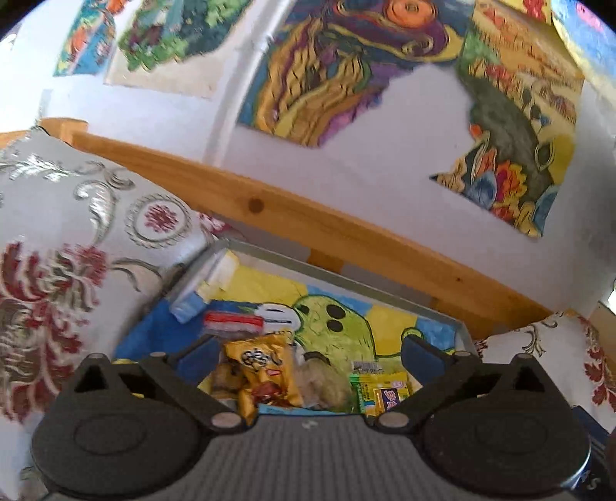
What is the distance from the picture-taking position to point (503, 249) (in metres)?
0.400

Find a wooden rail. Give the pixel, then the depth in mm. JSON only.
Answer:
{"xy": [347, 231], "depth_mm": 350}

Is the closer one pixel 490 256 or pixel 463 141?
pixel 463 141

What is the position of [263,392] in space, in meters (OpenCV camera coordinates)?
(-0.037, 0.097, 0.206)

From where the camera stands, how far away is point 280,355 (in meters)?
0.240

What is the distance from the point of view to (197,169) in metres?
0.338

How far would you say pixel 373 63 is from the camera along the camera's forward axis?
1.064ft

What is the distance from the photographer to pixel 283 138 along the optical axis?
378 mm

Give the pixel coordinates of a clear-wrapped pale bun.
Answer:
(323, 382)

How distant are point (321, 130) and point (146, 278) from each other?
11.67 inches

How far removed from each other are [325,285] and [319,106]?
250 millimetres

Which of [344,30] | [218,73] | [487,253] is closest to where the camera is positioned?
[344,30]

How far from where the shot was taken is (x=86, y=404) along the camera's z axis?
0.050m

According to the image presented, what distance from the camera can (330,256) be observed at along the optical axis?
36.4cm

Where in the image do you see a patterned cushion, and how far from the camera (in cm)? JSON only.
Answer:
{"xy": [77, 247], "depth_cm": 19.7}

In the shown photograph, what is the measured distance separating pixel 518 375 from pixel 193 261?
29.9 cm

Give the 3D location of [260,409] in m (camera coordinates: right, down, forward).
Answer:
(-0.037, 0.105, 0.191)

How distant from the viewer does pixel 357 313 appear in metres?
0.356

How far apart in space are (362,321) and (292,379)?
147 mm

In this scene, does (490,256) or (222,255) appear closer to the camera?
(222,255)
